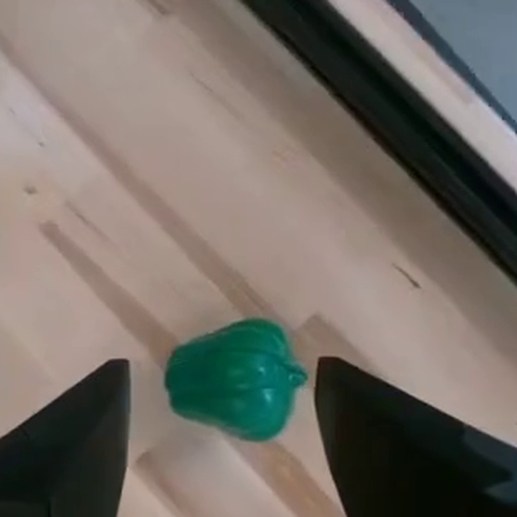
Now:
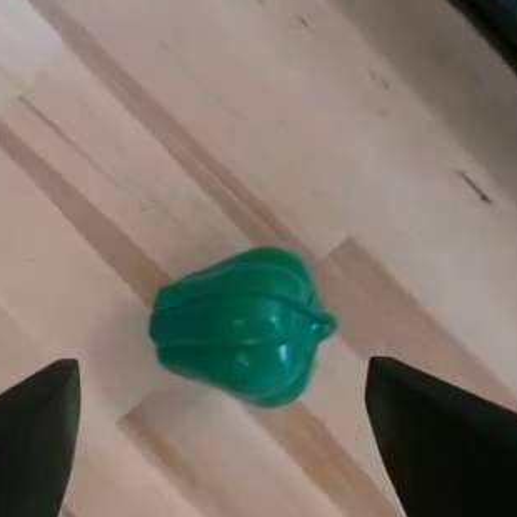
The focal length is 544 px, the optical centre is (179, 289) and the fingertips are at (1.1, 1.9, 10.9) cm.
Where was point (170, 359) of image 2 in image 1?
[180, 404]
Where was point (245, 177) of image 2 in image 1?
[239, 267]
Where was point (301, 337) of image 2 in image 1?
[282, 384]
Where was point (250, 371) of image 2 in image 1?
[242, 410]
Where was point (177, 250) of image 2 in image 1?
[185, 322]
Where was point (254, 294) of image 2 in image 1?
[245, 349]
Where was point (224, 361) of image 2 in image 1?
[222, 403]
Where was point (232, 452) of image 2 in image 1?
[224, 488]
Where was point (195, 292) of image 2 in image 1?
[200, 349]
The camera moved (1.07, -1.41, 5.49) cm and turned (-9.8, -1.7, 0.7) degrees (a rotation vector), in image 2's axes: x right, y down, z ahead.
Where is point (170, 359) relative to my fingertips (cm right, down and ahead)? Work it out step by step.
Same point in image 1: (180, 404)
Lens distortion: small
Without the rotation = (180, 404) rotated by (9.8, 1.7, -0.7) degrees = (197, 309)
Parallax in y = 309 - 359 = -50 px
Pixels from centre = 309 - 289 = 20 px
Depth = (focal length × move down - pixels from centre × move ahead) / parallax = (544 × (-1.41) - 20 × 5.49) / (-50) = (-767.04 - 109.8) / (-50) = -876.84 / (-50) = 17.5 cm
Right of the camera = (x - centre x) × depth / focal length = (170 - 179) × 17.5 / 544 = -0.3 cm
Down from the camera = (y - centre y) × depth / focal length = (359 - 289) × 17.5 / 544 = 2.3 cm
Offset = (right, down, depth) - fingertips = (-0.3, 2.3, 17.5) - (1.1, 1.9, 10.9) = (-1.4, 0.4, 6.6) cm
Between the fingers? no
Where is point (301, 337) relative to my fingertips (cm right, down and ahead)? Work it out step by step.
Same point in image 1: (282, 384)
Lens distortion: small
Without the rotation = (282, 384) rotated by (9.8, 1.7, -0.7) degrees = (298, 289)
Parallax in y = 289 - 337 = -48 px
Pixels from centre = 289 - 289 = 0 px
Depth = (focal length × move down - pixels from centre × move ahead) / parallax = (544 × (-1.41) - 0 × 5.49) / (-48) = (-767.04 - 0) / (-48) = -767.04 / (-48) = 16.0 cm
Right of the camera = (x - centre x) × depth / focal length = (301 - 179) × 16.0 / 544 = 3.6 cm
Down from the camera = (y - centre y) × depth / focal length = (337 - 289) × 16.0 / 544 = 1.4 cm
Offset = (right, down, depth) - fingertips = (3.6, 1.4, 16.0) - (1.1, 1.9, 10.9) = (2.5, -0.5, 5.1) cm
Between the fingers? no
